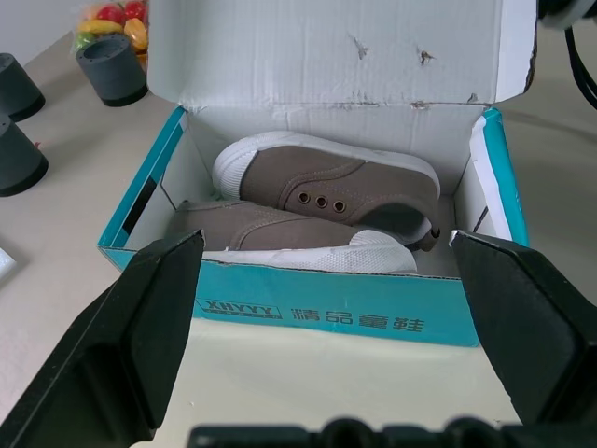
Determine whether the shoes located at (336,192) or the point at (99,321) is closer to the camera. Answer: The point at (99,321)
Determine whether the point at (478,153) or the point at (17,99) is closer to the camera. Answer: The point at (478,153)
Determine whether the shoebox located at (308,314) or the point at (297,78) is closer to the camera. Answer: The shoebox located at (308,314)
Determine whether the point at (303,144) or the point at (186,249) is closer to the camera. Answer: The point at (186,249)
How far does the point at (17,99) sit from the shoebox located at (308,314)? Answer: 434 mm
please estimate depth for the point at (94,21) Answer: 447 mm
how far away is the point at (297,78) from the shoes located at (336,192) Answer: 84 mm
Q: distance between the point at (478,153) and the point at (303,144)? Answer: 108 mm
